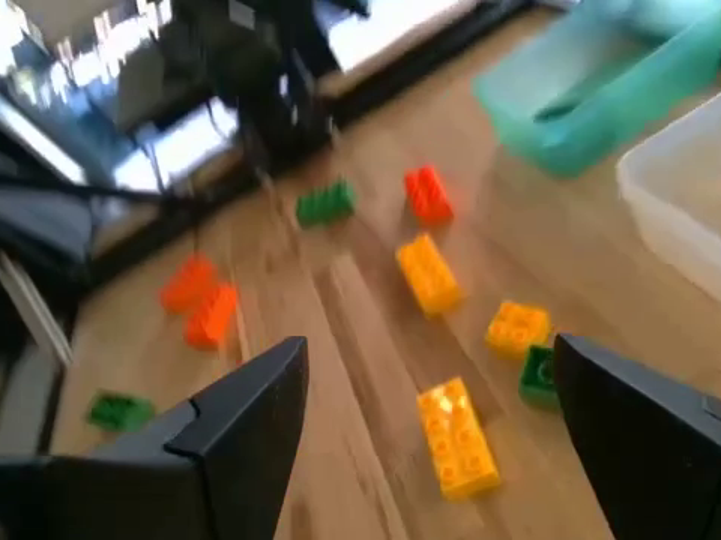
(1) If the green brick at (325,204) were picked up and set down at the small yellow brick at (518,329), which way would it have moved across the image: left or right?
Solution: Right.
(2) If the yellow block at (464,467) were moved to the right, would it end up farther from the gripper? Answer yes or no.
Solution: Yes.
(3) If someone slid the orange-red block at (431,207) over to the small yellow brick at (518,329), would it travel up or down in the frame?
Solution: Down.
